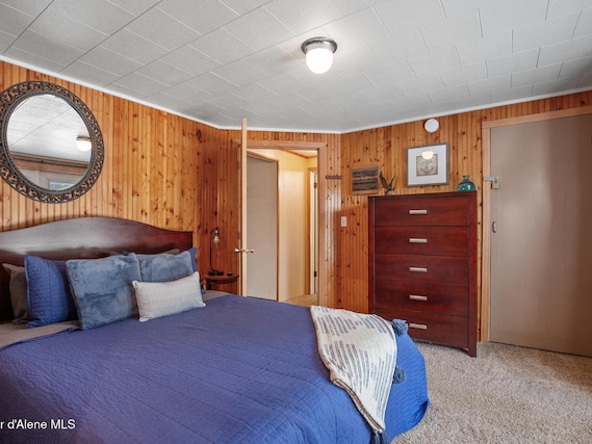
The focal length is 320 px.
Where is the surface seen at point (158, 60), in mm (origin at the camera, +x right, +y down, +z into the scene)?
(-972, -1144, 2303)

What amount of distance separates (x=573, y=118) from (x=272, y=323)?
10.3 ft

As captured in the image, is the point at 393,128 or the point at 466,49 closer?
the point at 466,49

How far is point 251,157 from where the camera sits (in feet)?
14.8

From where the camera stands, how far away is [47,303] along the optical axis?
192 cm

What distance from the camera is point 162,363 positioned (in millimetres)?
1378

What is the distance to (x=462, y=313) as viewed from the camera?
2825 millimetres

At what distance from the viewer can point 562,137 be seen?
2.85 m

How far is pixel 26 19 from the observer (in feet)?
6.00

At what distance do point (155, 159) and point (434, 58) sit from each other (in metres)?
2.56

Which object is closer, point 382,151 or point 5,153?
point 5,153

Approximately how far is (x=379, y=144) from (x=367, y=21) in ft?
6.68

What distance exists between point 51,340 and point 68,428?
892 mm

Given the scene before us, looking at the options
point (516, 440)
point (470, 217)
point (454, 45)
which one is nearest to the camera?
point (516, 440)

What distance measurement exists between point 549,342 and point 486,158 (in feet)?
5.90

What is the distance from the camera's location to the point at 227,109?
3292 mm

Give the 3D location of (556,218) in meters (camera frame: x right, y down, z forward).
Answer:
(2.36, -0.03, 2.87)

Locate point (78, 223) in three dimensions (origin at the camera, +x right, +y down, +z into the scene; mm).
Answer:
(-1642, 7, 2466)

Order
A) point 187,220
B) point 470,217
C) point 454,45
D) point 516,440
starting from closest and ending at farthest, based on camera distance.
point 516,440, point 454,45, point 470,217, point 187,220

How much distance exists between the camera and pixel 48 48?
7.00 feet

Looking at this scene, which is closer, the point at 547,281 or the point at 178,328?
the point at 178,328

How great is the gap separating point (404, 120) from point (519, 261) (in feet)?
6.09

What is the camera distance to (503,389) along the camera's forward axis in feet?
7.32
